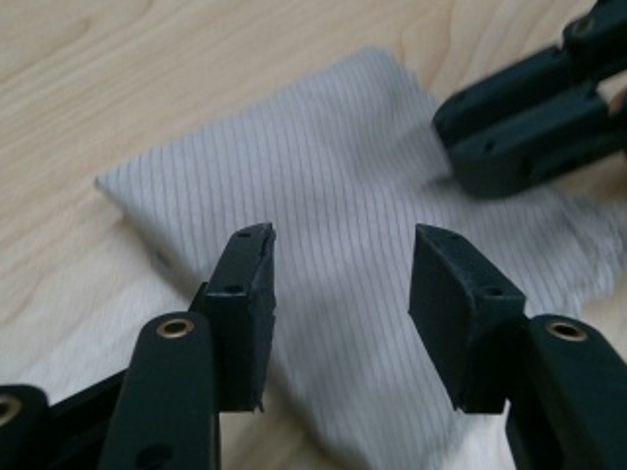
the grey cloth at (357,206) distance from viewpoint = 145 mm
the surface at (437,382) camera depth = 114 mm
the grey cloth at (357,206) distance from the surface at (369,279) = 28 mm
